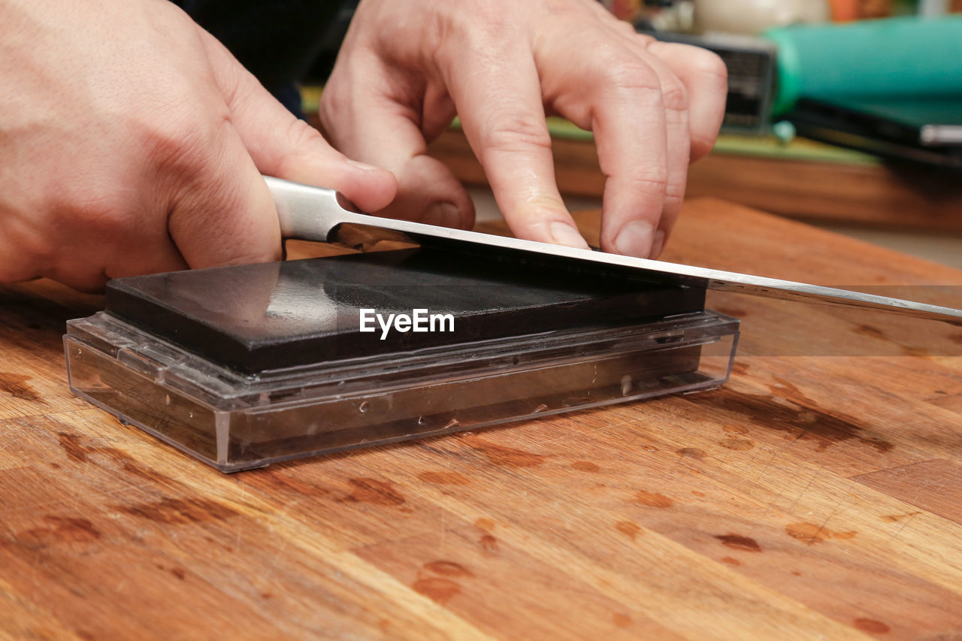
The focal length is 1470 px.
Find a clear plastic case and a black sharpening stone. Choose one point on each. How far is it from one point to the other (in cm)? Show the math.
Clear plastic case: pixel (382, 383), depth ≈ 45.1 cm
Black sharpening stone: pixel (385, 286), depth ≈ 49.2 cm
Difference across the image ≈ 3.1 cm
Depth difference = 49.2 − 45.1 = 4.1 cm
Total distance = √(difference across the image² + depth difference²) = √(3.1² + 4.1²) = 5.1 cm
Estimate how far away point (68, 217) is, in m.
0.52
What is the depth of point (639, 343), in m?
0.51
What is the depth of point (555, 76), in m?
0.60
